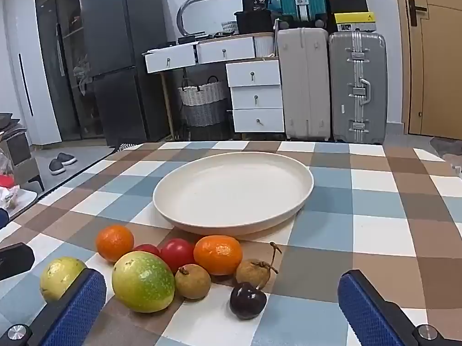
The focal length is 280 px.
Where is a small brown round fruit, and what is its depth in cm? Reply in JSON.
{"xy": [191, 279], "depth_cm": 21.1}
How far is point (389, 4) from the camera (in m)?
1.420
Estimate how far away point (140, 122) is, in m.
2.196
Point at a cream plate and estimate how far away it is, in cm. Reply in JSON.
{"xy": [232, 192], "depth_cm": 37.1}
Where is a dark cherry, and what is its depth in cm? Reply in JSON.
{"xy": [248, 300], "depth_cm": 19.0}
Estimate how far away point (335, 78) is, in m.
1.464
